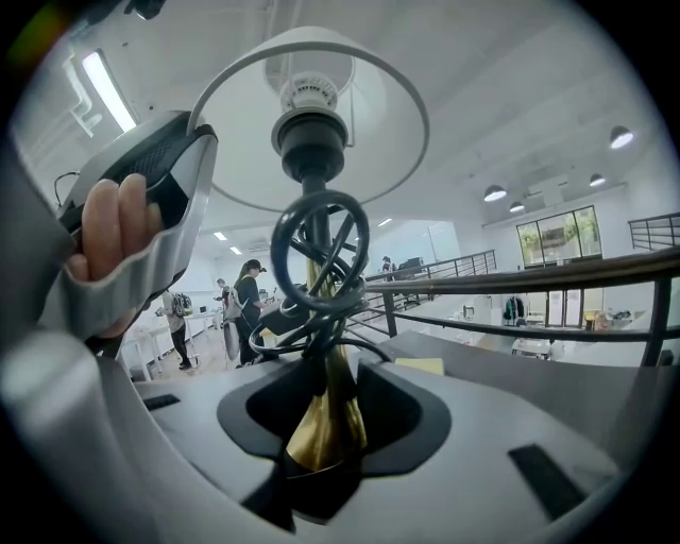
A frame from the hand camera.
Report the depth value at the spot at 209,200. Tell me briefly.
Roughly 178 cm from the viewpoint.
Give a pixel on the yellow note, and its distance along the optical axis in centimetres. Not visible? Then just say not visible.
420,364, 43 cm
